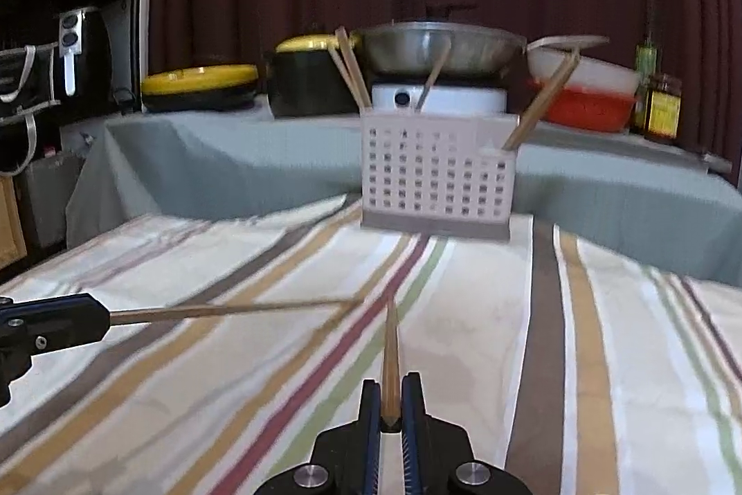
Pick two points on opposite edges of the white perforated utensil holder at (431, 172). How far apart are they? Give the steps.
Physical size ≈ 18.1 cm
Opposite edges: (362, 172), (514, 178)
Size in pixels = √((514 - 362)² + (178 - 172)²) = 152 px
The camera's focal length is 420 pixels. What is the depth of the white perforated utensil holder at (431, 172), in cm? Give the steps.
Distance from the camera = focal length · physical size / size in pixels = 420 · 18.1 / 152 = 50.0 cm
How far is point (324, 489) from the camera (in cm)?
7.0
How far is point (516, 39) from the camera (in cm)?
61.3
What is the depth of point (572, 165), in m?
0.568
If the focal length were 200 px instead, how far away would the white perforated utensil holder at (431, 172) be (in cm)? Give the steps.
Distance from the camera = focal length · physical size / size in pixels = 200 · 18.1 / 152 = 23.8 cm
